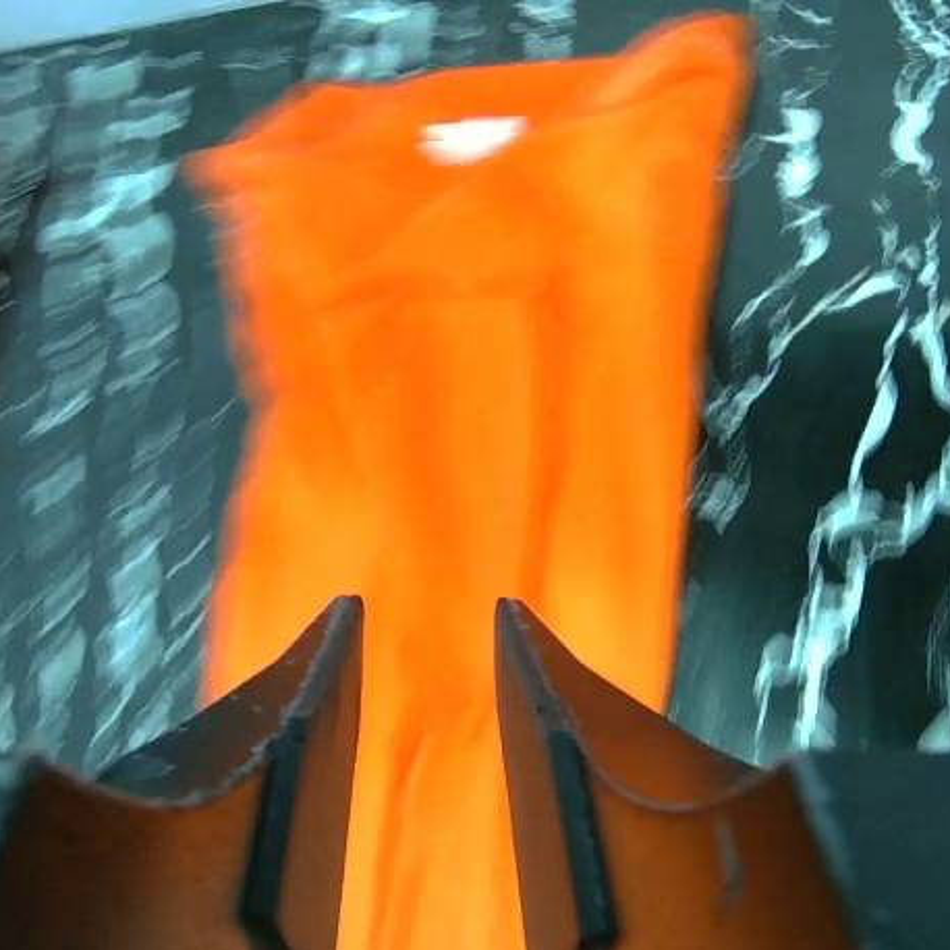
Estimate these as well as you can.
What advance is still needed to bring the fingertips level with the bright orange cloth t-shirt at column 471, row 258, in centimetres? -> That'd be 18.8 cm.
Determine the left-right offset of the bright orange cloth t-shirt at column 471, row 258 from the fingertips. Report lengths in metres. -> 0.016 m right to line up with the bright orange cloth t-shirt at column 471, row 258.
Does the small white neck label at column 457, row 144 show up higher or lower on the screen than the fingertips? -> In the 2D image, the small white neck label at column 457, row 144 appears higher than the fingertips.
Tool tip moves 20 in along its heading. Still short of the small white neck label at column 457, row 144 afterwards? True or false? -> False
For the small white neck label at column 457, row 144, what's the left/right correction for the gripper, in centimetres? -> 1.1 cm right, approximately.
